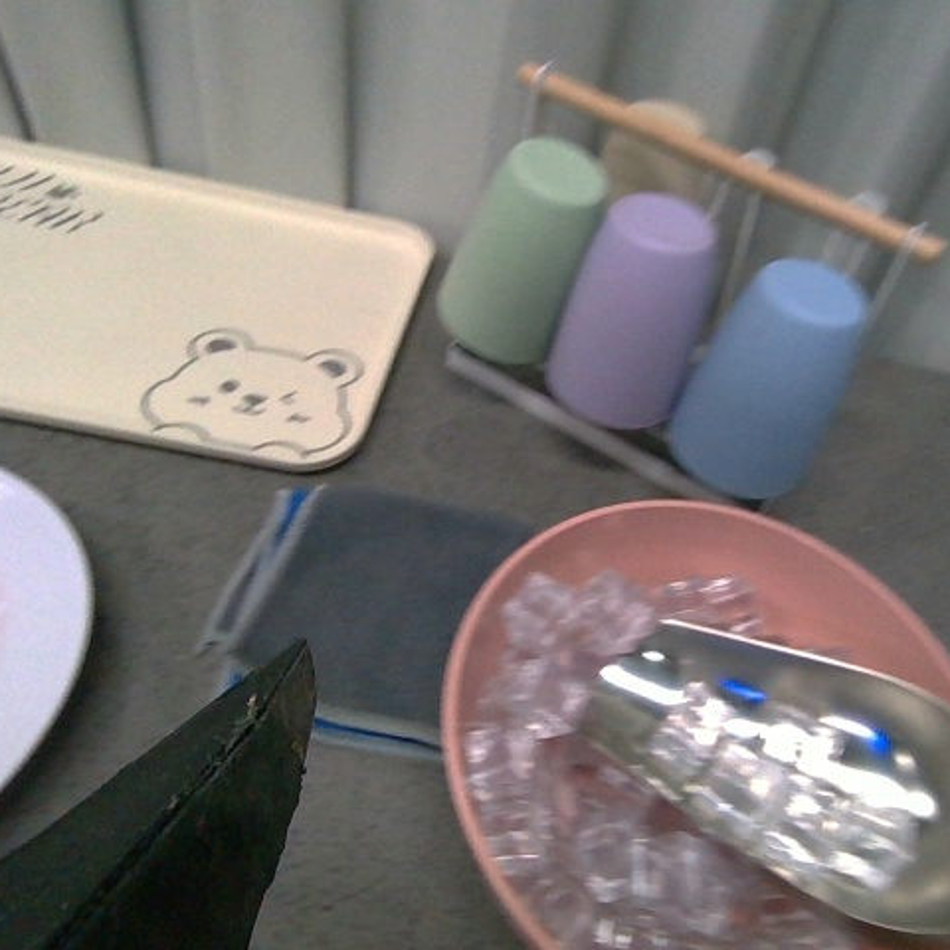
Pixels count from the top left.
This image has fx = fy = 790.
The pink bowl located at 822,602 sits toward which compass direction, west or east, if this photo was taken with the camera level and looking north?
east
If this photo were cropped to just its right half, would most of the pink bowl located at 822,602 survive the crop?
yes
